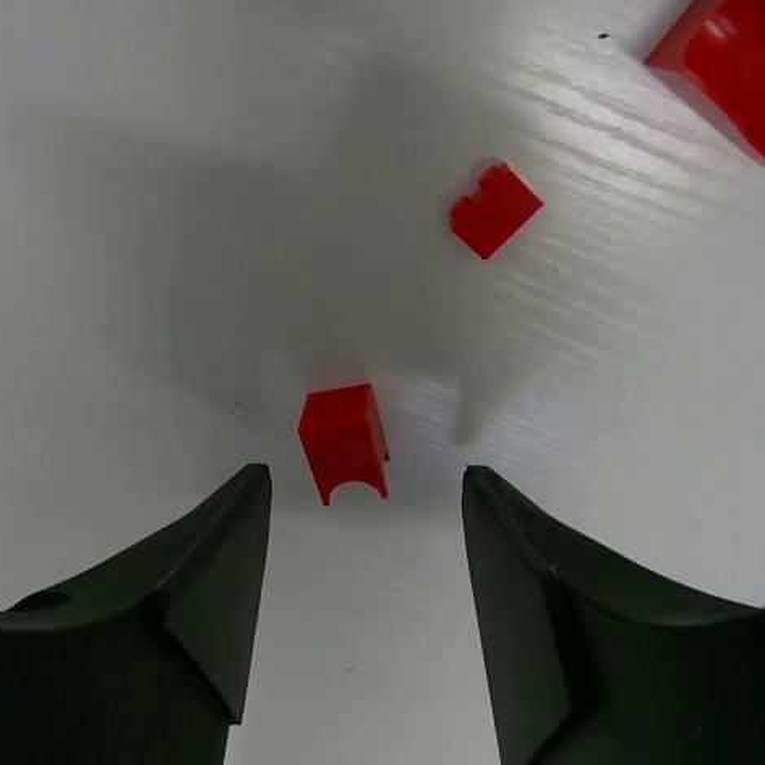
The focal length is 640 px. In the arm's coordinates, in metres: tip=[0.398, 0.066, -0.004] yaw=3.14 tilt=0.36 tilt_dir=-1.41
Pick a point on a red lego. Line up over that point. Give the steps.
Red lego: at (341, 428)
Spot straight below the gripper: (364, 476)
Offset right in the image: about -0.005 m
Offset up in the image: about 0.014 m
Image right, in the arm's axes = (cos(yaw), sin(yaw)) = (cos(3.14), sin(3.14)) = (-1.000, 0.002)
Image up, in the arm's axes = (-sin(yaw), cos(yaw)) = (-0.002, -1.000)
Move = offset right * image right + offset up * image up = -0.005 * (-1.000, 0.002) + 0.014 * (-0.002, -1.000) = (0.005, -0.014) m
New position = tip + move = (0.398, 0.066) + (0.005, -0.014) = (0.403, 0.052) m
Distance to move = sqrt(0.005^2 + (-0.014)^2) = 0.015 m
Lined up before the move (within 0.02 m)? 0.015 < 0.02, so yes
